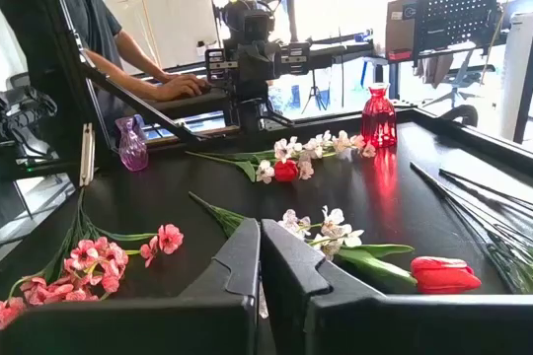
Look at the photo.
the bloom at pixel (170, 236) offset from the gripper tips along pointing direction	237 mm
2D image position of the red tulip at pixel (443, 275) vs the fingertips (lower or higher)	lower
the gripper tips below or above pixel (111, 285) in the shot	above
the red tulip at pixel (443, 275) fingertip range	223 mm
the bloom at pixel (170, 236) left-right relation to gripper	left
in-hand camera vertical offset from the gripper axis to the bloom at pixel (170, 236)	down 143 mm
